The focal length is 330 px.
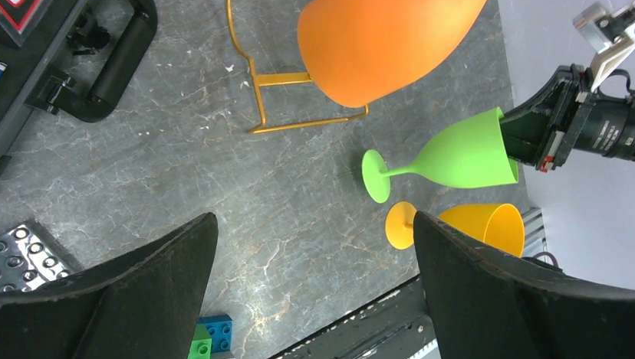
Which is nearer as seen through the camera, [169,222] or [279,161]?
[169,222]

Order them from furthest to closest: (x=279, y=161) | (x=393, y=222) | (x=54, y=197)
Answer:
(x=393, y=222) → (x=279, y=161) → (x=54, y=197)

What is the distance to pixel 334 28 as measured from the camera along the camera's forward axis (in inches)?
7.81

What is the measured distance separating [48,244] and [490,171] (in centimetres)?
43.6

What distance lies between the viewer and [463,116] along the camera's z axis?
61.1 centimetres

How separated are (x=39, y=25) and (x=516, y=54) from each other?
0.787 metres

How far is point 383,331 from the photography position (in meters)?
0.498

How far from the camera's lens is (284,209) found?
1.377ft

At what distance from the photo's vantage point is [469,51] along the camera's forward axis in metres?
0.625

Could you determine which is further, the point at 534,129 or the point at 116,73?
the point at 534,129

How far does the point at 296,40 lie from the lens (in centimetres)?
43.4

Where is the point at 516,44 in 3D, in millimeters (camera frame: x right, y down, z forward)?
(421, -286, 691)

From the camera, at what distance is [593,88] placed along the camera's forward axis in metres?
0.306

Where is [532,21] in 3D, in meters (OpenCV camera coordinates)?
(0.443, -0.326, 0.671)

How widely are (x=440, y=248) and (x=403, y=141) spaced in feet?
1.417

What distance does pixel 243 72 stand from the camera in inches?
15.57

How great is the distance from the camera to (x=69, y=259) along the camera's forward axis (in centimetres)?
30.6

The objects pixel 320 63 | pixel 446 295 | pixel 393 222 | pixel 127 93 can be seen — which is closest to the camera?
pixel 446 295

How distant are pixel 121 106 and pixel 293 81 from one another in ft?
0.586

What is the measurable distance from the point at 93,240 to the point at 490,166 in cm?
40.6

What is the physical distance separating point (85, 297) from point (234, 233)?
32.8cm

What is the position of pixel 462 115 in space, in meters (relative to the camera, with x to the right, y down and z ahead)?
(0.269, -0.118, 0.609)
